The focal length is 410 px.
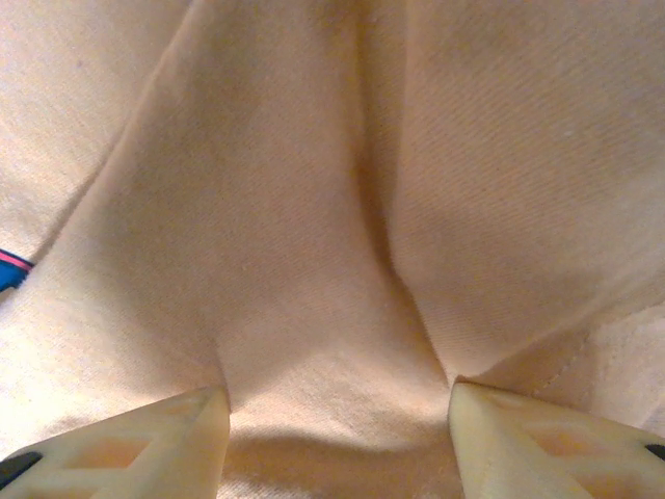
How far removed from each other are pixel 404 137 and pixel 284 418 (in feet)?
0.244

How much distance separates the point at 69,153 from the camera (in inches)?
3.43

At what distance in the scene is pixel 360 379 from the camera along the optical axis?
97 mm

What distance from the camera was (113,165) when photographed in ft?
0.280

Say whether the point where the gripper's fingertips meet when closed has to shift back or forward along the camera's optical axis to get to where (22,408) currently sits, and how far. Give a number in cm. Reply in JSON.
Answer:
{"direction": "forward", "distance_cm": 2.5}

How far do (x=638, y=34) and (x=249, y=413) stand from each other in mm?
111

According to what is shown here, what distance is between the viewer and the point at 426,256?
0.082 metres

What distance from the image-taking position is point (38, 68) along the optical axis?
0.081 metres

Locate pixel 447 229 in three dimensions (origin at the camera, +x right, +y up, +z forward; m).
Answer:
(0.022, 0.004, 0.080)

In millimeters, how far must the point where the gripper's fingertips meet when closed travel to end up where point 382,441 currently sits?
19

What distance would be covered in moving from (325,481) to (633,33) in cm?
11.8

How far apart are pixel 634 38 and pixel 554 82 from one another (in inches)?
0.50

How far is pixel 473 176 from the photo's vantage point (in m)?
0.076

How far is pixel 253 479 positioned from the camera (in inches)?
4.39

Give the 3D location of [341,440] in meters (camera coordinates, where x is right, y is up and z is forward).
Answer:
(0.001, -0.050, 0.105)

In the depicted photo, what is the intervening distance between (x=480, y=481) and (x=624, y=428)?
2.7 cm

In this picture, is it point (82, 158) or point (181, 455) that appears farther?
point (82, 158)

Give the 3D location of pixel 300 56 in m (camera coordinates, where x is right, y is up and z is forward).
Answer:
(-0.006, 0.034, 0.071)

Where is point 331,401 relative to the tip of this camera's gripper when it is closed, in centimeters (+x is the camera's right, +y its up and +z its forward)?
(-0.2, -0.2, 0.7)

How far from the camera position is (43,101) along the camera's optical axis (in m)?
0.084

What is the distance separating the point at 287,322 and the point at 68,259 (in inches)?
2.16

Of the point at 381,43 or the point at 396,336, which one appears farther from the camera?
the point at 396,336

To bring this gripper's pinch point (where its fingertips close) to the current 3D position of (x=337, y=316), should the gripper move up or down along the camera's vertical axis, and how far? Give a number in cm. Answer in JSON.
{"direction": "up", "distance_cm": 2.1}

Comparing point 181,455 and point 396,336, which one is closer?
point 181,455

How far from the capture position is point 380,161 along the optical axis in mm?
77
